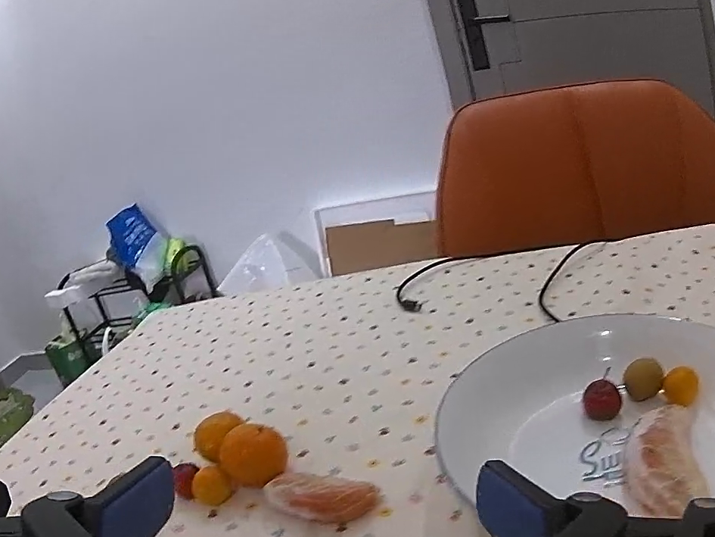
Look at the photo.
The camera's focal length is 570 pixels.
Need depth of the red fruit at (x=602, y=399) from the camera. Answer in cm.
roughly 30.6 cm
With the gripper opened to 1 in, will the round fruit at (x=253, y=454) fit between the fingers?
no
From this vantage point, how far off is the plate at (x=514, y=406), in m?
roughly 0.336 m
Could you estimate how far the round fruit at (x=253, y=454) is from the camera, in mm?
roughly 342 mm
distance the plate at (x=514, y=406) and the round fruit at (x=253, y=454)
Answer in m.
roughly 0.165 m
